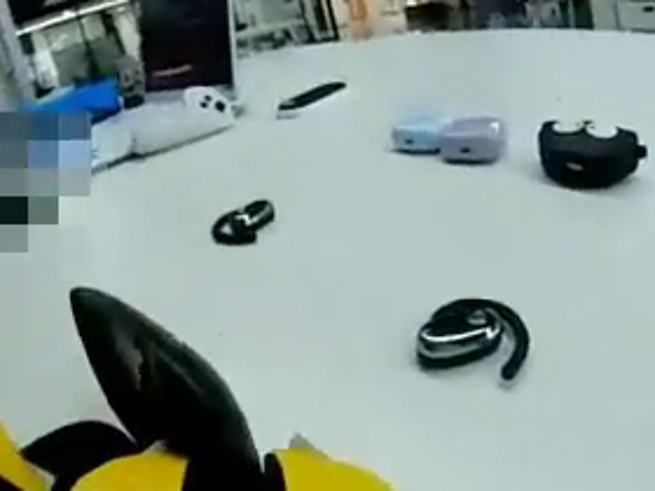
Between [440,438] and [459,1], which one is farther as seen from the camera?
[459,1]

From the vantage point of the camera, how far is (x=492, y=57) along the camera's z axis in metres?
0.740

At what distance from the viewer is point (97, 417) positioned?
176 millimetres

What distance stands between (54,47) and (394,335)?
18.615 ft

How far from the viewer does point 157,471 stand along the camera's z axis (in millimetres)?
87

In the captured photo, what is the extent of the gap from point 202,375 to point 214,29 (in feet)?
2.066

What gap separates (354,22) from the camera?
5.133m

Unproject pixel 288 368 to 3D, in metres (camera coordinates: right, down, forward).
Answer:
(-0.014, 0.048, 0.191)

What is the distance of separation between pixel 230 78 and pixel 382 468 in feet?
1.948

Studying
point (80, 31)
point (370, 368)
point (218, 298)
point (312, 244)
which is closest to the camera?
point (370, 368)

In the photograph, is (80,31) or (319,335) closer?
(319,335)

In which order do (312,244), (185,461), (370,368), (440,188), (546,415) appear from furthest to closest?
1. (440,188)
2. (312,244)
3. (370,368)
4. (546,415)
5. (185,461)

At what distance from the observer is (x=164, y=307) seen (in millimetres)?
247

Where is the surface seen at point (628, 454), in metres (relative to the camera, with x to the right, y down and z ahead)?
(0.094, 0.064, 0.121)

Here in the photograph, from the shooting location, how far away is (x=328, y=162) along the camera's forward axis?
0.408 m

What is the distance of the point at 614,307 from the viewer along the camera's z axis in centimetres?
18.2

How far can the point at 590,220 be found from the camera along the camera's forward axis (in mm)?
244

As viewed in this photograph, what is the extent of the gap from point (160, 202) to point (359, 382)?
0.285 m

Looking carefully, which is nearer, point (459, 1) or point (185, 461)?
point (185, 461)

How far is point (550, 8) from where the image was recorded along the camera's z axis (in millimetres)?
3567

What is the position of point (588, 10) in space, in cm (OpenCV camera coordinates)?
(222.3, -183.2, 331.5)

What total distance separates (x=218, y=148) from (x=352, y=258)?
31.0 cm

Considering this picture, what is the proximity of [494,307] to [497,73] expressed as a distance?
52.8 centimetres
